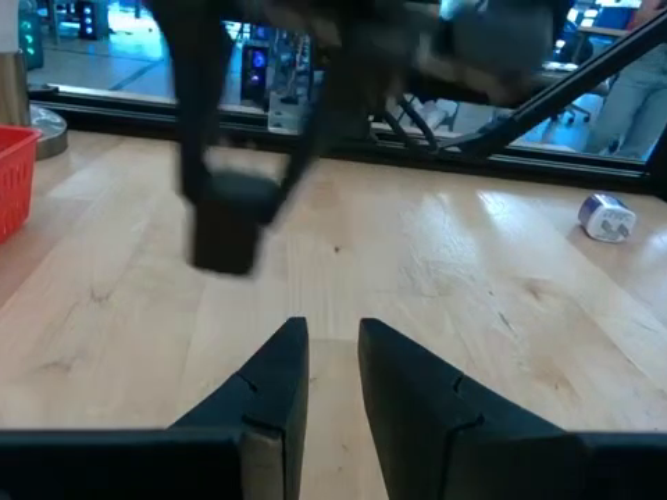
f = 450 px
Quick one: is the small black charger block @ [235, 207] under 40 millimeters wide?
yes
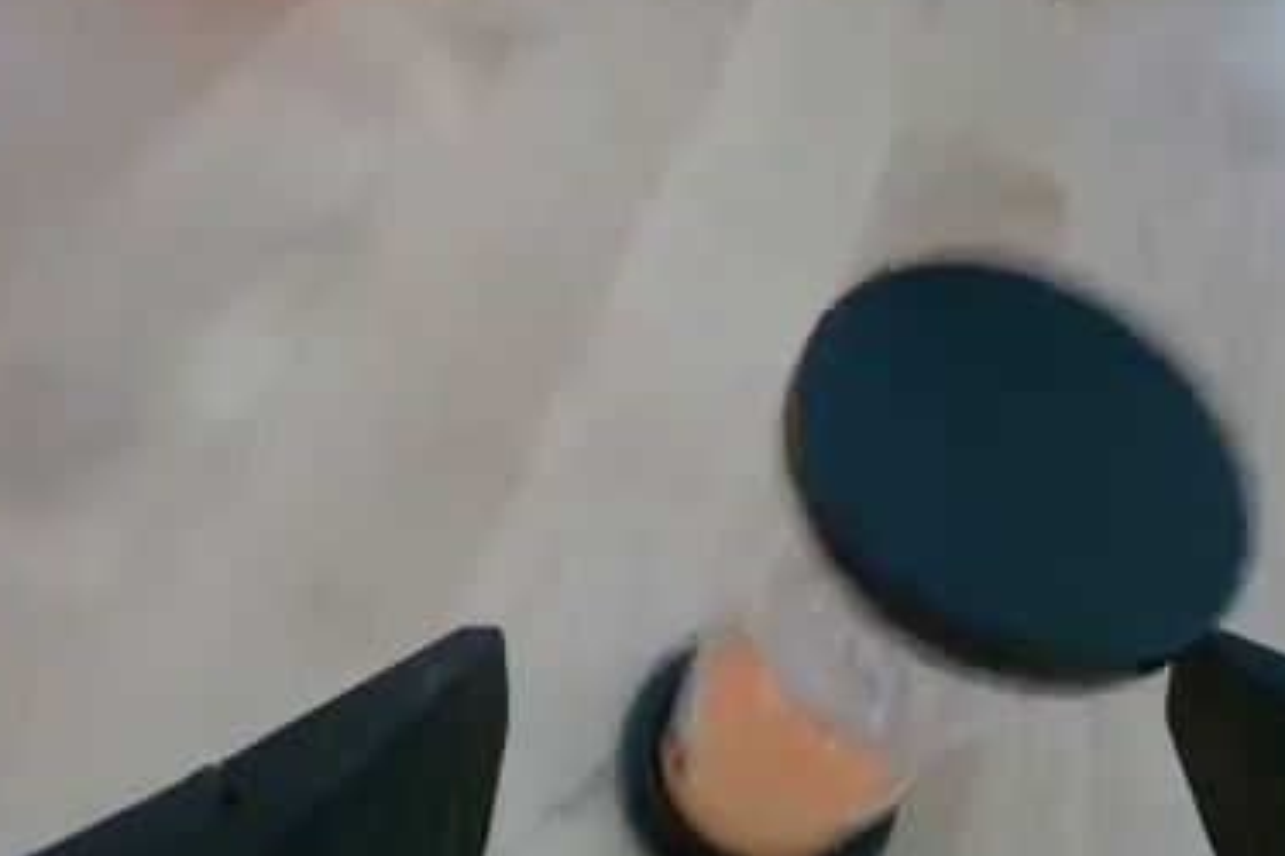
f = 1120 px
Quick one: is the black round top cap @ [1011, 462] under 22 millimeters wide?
no
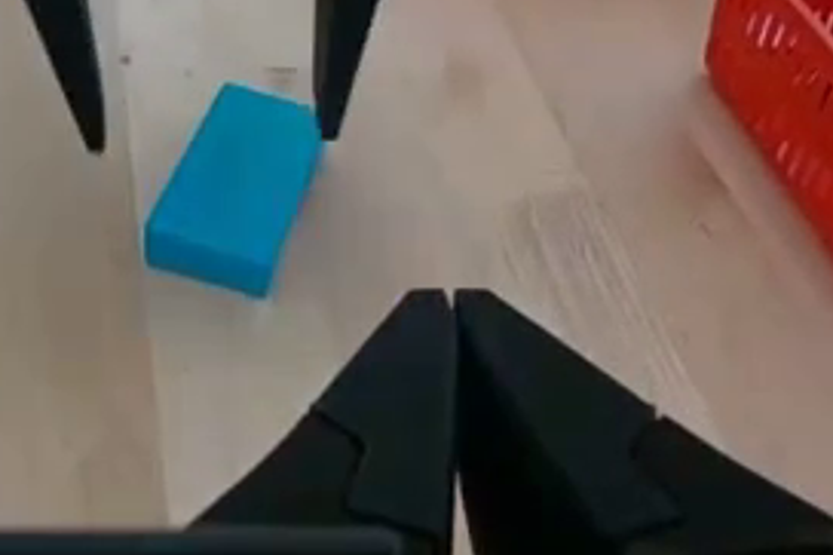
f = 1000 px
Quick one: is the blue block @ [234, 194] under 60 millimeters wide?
yes
